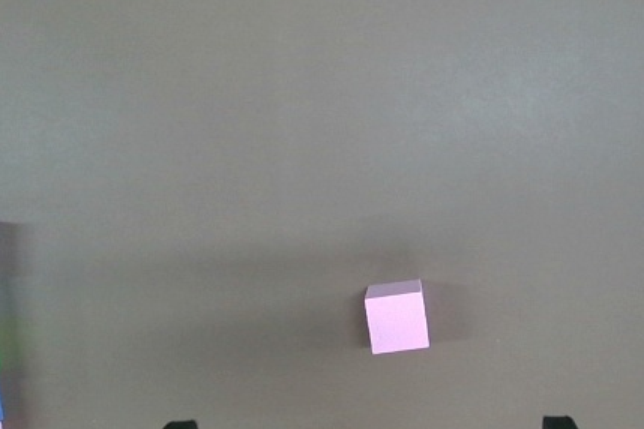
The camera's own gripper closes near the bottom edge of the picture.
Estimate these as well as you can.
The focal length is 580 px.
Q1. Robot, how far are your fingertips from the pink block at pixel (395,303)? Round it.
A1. Close to 44 cm.

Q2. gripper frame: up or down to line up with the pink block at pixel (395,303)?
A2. Move down.

